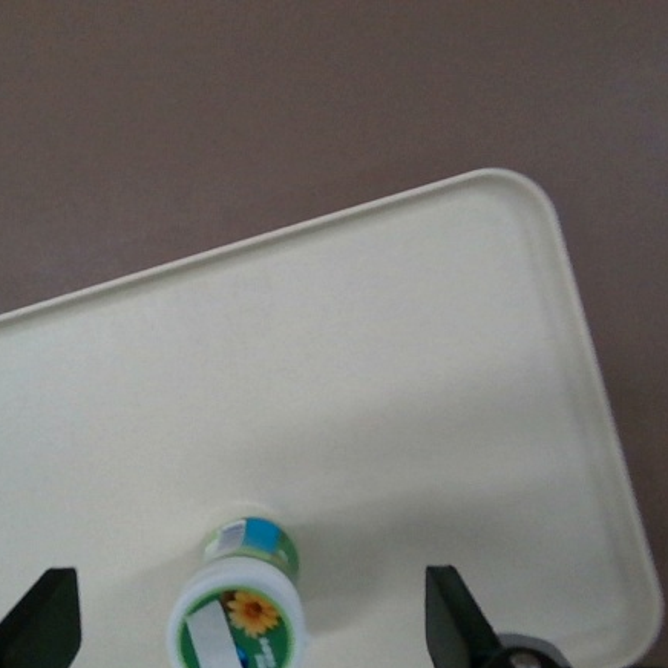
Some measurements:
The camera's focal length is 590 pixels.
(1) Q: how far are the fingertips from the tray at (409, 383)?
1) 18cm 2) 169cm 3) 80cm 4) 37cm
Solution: 1
